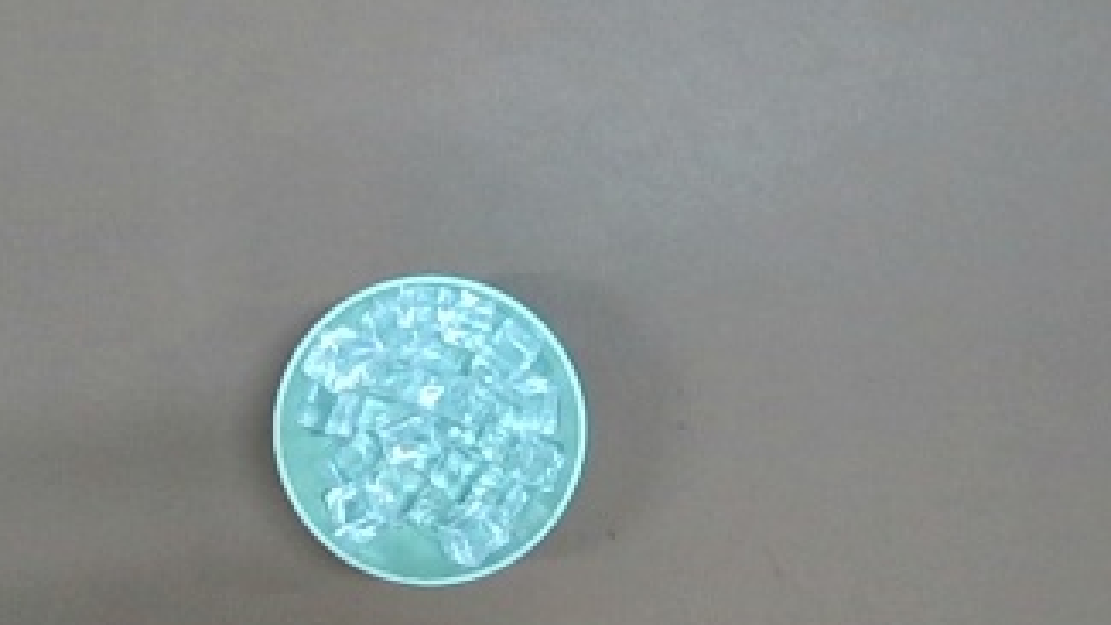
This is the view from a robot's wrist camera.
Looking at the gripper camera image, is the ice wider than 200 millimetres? No
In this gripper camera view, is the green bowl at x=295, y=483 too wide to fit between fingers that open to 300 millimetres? No
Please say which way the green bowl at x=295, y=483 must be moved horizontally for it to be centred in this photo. Right
